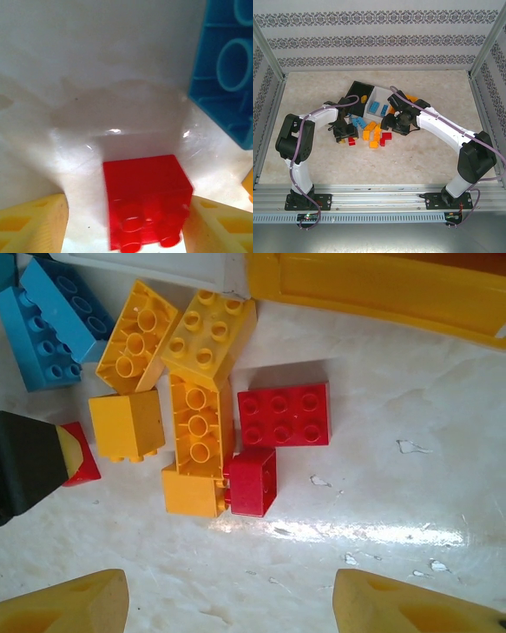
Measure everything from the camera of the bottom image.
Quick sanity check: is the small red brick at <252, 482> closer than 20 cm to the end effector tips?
yes

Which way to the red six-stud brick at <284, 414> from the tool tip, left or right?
right

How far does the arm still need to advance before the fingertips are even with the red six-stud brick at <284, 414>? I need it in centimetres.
10.5 cm

